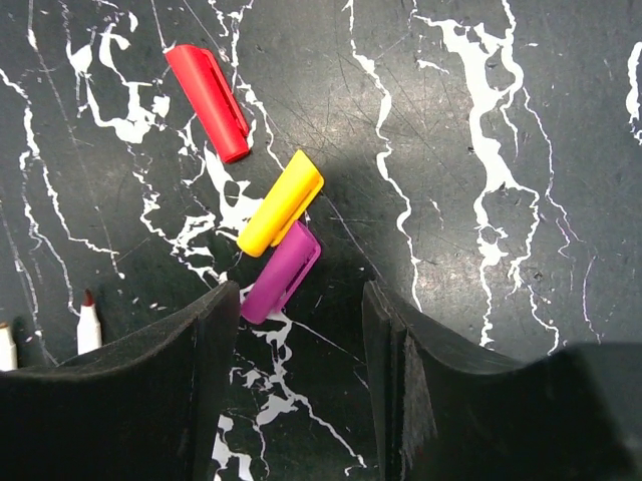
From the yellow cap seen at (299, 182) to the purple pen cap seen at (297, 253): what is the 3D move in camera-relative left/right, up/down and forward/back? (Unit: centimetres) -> left: 0.1 / down: 2.5 / forward: 0.5
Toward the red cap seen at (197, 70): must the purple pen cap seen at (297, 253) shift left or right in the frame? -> left
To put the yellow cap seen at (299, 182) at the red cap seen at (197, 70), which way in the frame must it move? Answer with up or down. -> up
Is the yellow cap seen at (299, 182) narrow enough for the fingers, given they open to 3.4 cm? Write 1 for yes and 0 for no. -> 1
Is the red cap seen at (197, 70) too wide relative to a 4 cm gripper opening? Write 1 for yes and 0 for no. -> 0
